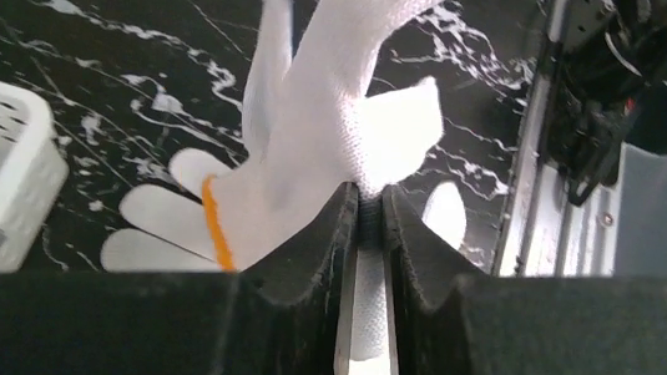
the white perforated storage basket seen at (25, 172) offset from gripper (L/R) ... left 15.7 cm
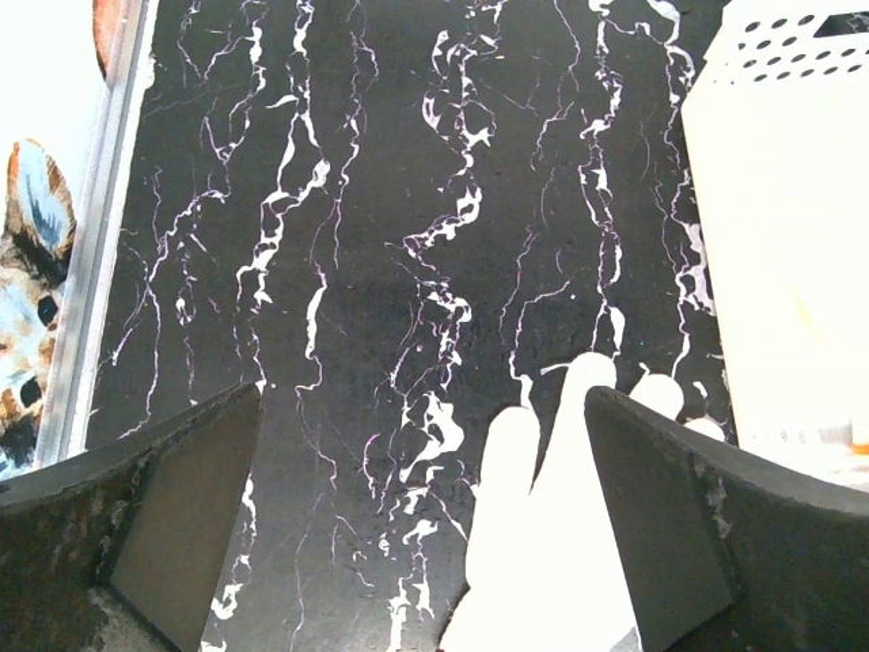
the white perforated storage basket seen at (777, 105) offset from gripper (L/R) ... right 22.9 cm
